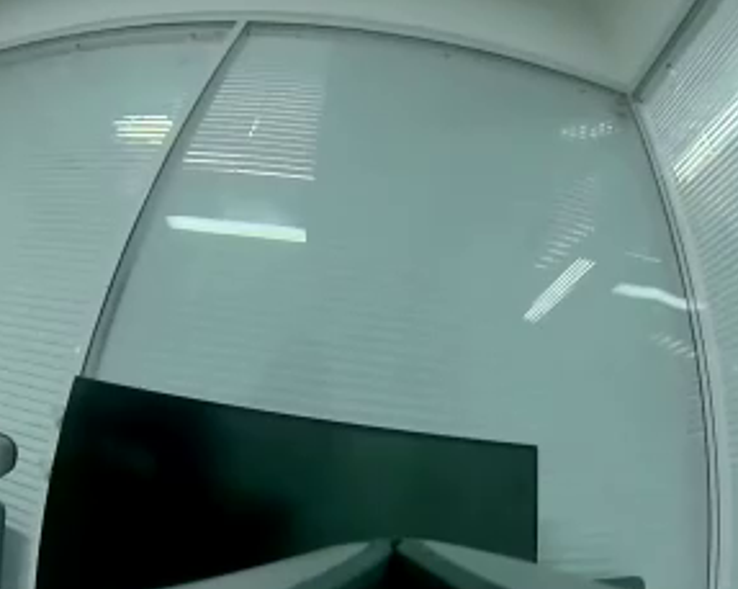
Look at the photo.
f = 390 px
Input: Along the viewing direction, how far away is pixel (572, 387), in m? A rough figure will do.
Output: About 0.67 m from the camera.
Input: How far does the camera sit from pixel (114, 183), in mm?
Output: Looks like 816 mm.
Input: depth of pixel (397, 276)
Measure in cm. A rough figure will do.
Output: The camera is 75 cm from pixel (397, 276).
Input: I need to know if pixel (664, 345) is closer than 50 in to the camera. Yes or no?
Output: Yes
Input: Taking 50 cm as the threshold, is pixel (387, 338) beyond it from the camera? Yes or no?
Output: Yes
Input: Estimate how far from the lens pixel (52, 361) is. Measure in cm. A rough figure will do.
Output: It's about 63 cm away.
